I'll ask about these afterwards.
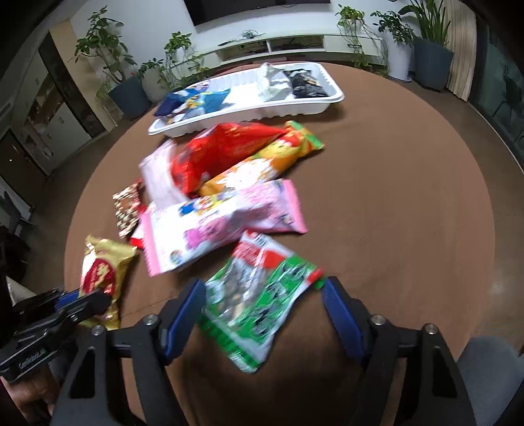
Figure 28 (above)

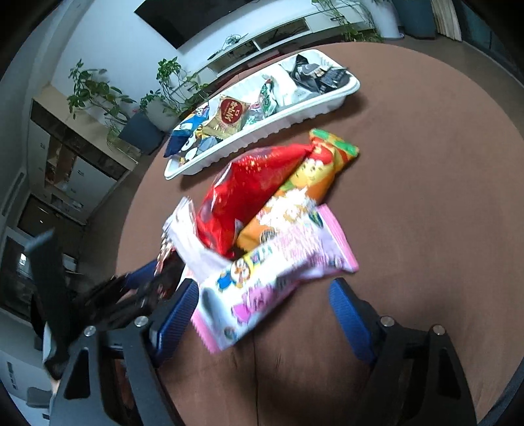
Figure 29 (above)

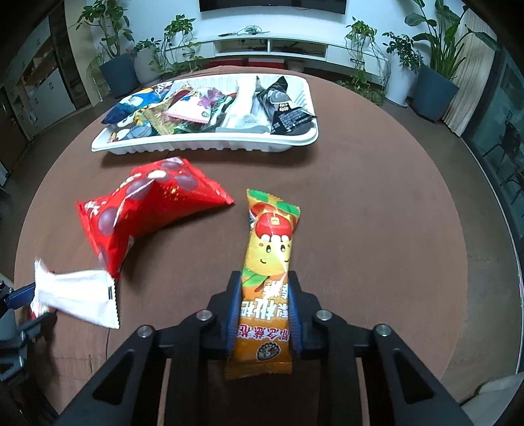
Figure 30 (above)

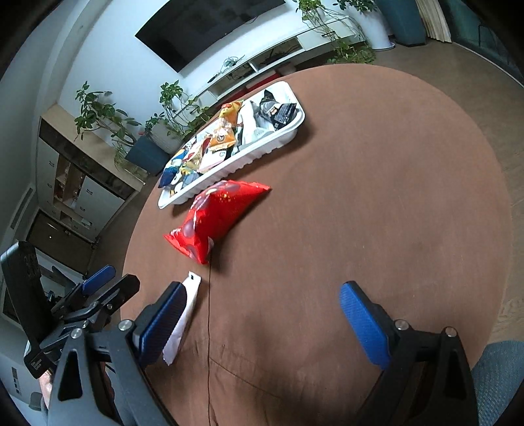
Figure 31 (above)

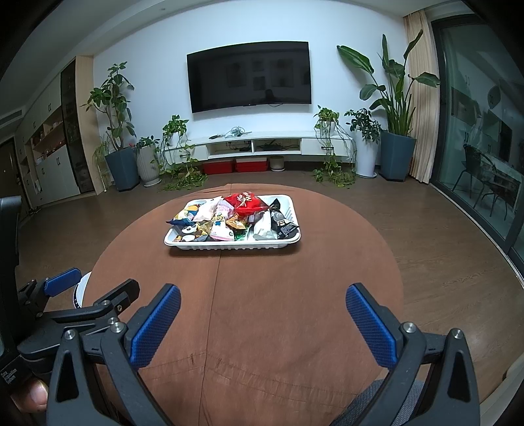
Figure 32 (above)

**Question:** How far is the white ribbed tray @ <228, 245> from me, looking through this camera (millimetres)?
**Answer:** Approx. 380 millimeters.

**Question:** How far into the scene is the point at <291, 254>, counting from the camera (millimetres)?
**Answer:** Approx. 379 millimeters.

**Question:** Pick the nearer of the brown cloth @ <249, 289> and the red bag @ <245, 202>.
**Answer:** The brown cloth.

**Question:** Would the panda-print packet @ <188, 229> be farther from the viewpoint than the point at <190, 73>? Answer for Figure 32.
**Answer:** Nope.

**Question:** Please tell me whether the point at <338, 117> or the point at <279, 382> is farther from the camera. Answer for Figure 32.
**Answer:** The point at <338, 117>.

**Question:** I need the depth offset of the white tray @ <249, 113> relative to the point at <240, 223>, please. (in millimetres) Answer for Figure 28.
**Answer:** Approx. 98 millimeters.

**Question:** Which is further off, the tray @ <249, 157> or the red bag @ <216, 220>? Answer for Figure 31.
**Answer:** The tray.

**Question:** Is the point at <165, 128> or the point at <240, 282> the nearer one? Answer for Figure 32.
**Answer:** The point at <240, 282>.

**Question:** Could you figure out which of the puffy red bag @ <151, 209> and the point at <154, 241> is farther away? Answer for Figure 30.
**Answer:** The point at <154, 241>.

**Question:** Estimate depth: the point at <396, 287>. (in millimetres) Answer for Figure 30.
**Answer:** Approx. 122 millimeters.

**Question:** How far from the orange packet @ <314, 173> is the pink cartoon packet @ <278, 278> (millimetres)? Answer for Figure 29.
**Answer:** Approx. 78 millimeters.

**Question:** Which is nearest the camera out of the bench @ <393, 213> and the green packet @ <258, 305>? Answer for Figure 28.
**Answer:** The green packet.

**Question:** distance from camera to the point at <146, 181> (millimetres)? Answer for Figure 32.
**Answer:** Approx. 2245 millimeters.

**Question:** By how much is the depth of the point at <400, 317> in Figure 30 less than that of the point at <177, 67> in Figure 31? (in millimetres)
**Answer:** 1454 millimeters.

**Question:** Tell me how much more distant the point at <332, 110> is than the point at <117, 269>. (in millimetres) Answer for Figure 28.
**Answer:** Approx. 80 millimeters.

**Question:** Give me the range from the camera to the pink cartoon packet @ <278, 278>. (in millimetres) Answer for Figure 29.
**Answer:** Approx. 114 millimeters.

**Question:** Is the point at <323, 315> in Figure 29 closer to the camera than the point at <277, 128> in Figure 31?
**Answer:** Yep.

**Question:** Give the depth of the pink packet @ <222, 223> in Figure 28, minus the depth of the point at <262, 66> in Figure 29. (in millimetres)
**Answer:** -248 millimeters.

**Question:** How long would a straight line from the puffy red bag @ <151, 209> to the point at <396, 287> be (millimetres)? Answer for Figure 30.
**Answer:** Approx. 186 millimeters.

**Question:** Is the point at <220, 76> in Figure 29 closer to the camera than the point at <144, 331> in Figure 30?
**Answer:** Nope.

